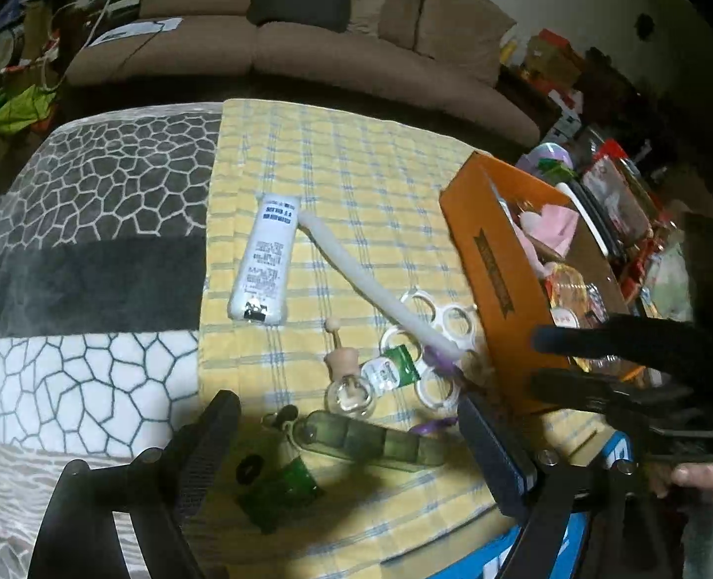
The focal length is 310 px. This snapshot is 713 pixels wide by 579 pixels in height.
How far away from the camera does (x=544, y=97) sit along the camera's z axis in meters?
1.062

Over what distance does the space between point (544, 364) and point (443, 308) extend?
115 mm

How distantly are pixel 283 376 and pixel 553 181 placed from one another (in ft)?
2.071

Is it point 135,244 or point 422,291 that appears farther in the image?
point 422,291

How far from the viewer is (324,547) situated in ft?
0.503

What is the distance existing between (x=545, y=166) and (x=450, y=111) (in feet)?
1.903

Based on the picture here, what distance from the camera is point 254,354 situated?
0.211 meters

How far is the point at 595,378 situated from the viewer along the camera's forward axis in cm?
10.6

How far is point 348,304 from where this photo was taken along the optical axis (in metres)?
0.262

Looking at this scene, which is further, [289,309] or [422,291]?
[422,291]

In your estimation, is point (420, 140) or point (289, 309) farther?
point (420, 140)

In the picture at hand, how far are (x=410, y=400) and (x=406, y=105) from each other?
972mm

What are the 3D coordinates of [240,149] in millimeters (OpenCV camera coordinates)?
(-138, -171, 321)

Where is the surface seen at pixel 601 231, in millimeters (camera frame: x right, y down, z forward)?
(430, -111, 402)

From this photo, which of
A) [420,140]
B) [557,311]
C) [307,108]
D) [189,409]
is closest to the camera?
[189,409]

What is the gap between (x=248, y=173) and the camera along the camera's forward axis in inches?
11.93

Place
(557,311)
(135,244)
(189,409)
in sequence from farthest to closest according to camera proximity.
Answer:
(557,311), (135,244), (189,409)

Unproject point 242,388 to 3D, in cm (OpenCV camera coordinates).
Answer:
(-8.0, 6.9, 19.6)

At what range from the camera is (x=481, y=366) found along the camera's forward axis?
0.279 m

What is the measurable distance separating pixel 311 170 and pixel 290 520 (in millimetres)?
347

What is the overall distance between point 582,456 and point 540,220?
313 mm

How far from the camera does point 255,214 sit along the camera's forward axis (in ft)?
0.908

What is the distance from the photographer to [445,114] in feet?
3.099
